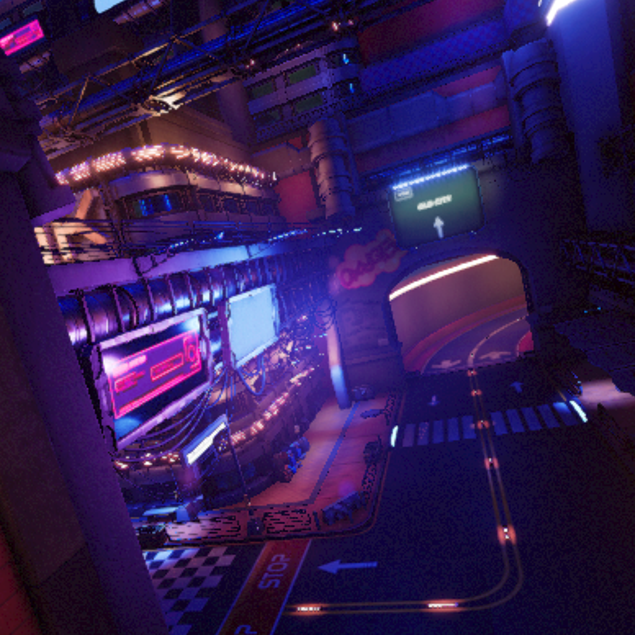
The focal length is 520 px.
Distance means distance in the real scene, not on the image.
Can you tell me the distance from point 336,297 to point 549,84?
77.7 feet

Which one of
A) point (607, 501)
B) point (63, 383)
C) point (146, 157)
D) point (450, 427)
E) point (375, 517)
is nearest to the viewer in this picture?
point (63, 383)

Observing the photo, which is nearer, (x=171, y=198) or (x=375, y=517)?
(x=375, y=517)

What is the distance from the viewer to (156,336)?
647 inches

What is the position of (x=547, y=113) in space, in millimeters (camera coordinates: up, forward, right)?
(14939, 42605, 16944)

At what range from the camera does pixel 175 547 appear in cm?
2978

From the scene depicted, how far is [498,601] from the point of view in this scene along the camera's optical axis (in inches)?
787

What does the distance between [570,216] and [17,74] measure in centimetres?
4412

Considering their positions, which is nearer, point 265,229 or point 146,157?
point 146,157

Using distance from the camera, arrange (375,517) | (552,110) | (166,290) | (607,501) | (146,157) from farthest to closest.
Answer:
1. (552,110)
2. (146,157)
3. (375,517)
4. (607,501)
5. (166,290)

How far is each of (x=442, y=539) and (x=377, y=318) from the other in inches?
1117

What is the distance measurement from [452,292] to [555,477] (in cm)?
4849

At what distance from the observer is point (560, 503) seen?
2598cm

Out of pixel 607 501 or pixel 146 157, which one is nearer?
pixel 607 501

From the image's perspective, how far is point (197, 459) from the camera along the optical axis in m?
24.6

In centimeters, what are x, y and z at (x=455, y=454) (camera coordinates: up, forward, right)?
(-907, 3432, 887)

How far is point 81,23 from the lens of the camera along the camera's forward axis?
57613 millimetres

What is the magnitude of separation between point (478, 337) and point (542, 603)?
162 ft

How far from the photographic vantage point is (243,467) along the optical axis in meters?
34.6

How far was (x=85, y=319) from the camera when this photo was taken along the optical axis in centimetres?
1407

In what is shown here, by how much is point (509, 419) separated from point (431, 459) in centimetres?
750

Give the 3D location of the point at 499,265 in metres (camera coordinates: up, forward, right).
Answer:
(7.07, 80.97, 26.45)

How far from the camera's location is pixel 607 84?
42430 mm
